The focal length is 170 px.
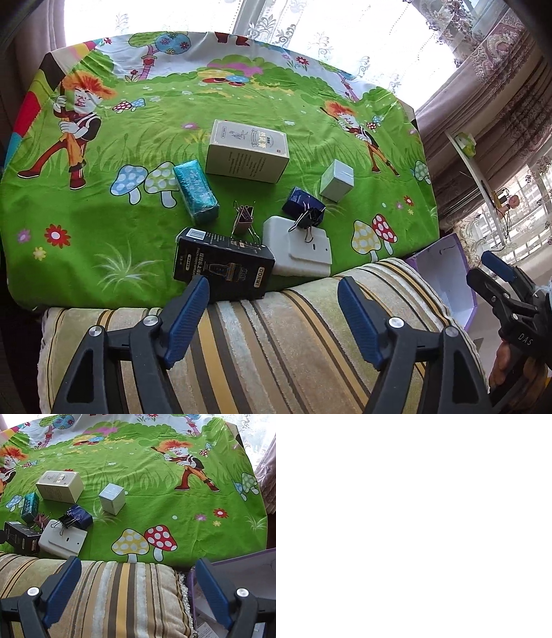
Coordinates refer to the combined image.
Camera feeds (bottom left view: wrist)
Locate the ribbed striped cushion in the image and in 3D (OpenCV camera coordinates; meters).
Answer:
[109,603], at (-0.031, 0.086, 0.167)

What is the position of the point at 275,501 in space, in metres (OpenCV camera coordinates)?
(0.956, -0.145, 0.856)

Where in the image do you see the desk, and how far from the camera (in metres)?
(163,511), 0.336 metres

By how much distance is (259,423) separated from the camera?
0.59 m

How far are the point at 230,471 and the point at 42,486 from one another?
0.48 meters

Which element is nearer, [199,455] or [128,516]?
[128,516]

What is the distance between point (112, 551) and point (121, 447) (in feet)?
1.16

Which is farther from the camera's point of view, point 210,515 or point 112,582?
point 210,515

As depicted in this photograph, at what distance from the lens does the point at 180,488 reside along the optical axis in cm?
37.2

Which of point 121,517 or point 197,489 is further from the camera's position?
point 197,489

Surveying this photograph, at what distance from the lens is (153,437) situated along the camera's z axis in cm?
52.3

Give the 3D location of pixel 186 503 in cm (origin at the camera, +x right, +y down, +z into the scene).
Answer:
(10.6, -4.7, 34.8)

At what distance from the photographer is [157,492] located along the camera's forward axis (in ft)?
1.21

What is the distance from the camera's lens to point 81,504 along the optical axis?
1.140ft

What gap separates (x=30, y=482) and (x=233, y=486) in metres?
0.55

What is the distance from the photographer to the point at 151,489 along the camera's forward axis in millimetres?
373

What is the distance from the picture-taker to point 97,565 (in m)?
0.23

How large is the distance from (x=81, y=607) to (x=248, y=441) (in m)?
1.11

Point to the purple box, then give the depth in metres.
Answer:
(272,573), 0.342 metres

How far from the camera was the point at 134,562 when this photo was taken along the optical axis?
0.28m
